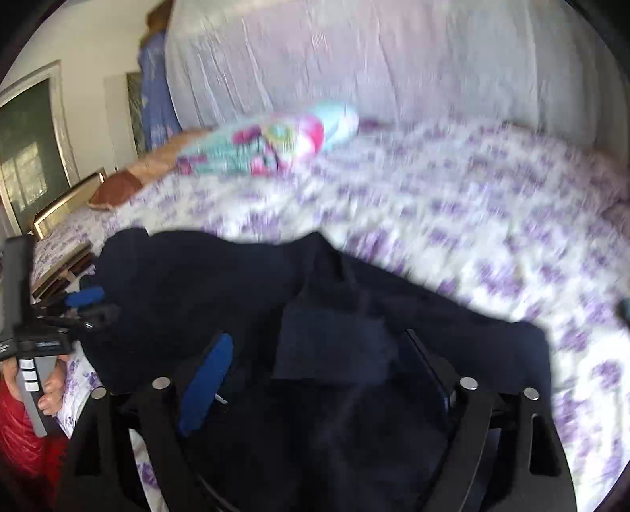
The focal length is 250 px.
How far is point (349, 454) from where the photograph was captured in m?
0.098

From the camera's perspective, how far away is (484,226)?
283 mm

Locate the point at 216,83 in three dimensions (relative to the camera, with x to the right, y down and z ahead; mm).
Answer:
(-418, -745, 792)

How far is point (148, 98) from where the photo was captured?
3.456ft

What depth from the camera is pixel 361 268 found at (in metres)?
0.223

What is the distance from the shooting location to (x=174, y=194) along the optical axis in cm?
49.7

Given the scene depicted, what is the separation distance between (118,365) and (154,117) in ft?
5.199

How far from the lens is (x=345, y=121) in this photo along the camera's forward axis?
2.159 ft

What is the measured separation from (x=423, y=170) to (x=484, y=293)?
38.6 cm

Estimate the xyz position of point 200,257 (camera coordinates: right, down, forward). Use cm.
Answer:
(-12.1, 0.0, 23.9)

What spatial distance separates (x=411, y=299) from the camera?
0.176 m

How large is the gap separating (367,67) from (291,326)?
0.806 meters

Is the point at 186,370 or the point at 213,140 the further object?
the point at 213,140

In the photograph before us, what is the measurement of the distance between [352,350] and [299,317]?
46 mm

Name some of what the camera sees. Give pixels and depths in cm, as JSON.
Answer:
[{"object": "pants", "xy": [354, 355], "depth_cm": 14.5}]

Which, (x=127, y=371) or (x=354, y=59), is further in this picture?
(x=354, y=59)

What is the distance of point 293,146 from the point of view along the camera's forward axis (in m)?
0.487

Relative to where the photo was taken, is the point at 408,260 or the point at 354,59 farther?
the point at 354,59
